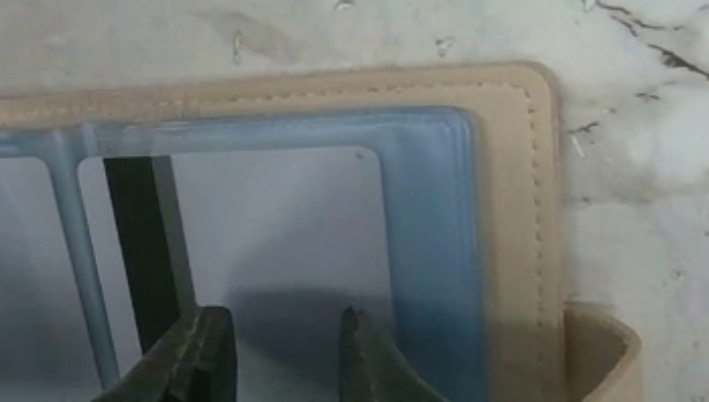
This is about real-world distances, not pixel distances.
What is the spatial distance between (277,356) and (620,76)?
0.075 meters

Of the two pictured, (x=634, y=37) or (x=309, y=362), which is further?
(x=309, y=362)

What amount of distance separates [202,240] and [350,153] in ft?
0.103

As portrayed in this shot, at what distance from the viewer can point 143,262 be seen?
0.518 ft

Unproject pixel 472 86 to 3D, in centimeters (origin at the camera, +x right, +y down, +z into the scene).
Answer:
(1.8, -1.8, 13.7)

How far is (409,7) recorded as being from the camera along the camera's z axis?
0.450 ft

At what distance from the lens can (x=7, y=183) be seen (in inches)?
6.36

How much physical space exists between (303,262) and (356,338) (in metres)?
0.027

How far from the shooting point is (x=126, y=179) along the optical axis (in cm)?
15.5

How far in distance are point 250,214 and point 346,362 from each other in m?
0.035

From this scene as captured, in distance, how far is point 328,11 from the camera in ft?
0.462

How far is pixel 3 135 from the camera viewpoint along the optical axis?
16.0cm

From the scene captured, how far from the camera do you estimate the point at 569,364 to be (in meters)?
0.148

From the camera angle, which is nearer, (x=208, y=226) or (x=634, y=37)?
(x=634, y=37)

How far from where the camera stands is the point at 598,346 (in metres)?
0.145

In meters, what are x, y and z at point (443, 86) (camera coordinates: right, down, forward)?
(0.014, -0.018, 0.138)

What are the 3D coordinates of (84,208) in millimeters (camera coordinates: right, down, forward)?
(-49, 1, 159)

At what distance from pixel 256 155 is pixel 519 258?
0.046 m

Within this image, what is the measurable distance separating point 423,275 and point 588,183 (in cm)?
3.0

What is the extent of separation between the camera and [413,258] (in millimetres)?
146
